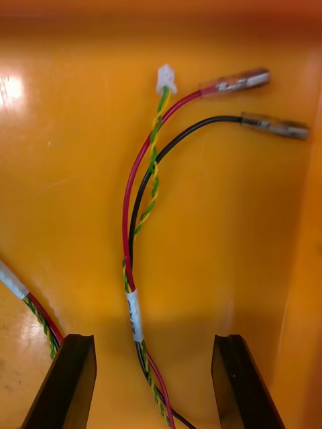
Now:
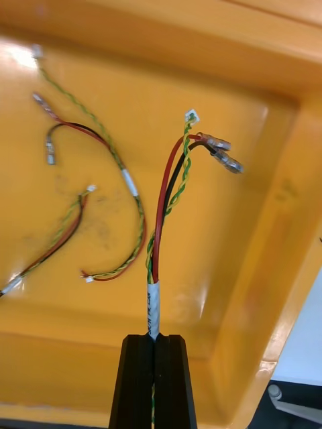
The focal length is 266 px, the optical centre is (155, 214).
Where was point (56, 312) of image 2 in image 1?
out of view
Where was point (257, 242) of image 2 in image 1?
[293, 340]
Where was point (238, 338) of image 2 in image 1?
out of view
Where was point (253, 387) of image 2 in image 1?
out of view
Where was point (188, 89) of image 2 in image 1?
[65, 59]
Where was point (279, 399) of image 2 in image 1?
out of view
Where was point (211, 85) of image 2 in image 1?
[113, 38]
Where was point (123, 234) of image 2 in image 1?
[28, 364]
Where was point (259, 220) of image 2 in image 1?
[289, 295]
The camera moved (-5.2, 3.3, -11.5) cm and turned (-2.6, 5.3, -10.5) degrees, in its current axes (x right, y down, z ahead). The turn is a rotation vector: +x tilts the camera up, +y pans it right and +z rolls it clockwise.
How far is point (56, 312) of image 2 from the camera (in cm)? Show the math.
Match in image 1: out of view, so can't triangulate
Depth ≈ 25.4 cm
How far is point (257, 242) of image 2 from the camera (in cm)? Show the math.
Match in image 1: (293, 340)
Lens distortion: small
Corrected for the turn = (293, 340) rotated by (2.6, -5.3, 10.5) degrees = (238, 341)
Parallax in y = 341 − 242 = 99 px
Pixels from centre = 341 − 214 = 127 px
Depth = (focal length × move down − pixels from centre × move ahead) / parallax = (266 × 3.3 − 127 × (-11.5)) / 99 = (877.8 − (-1460.5)) / 99 = 2338.3 / 99 = 23.6 cm
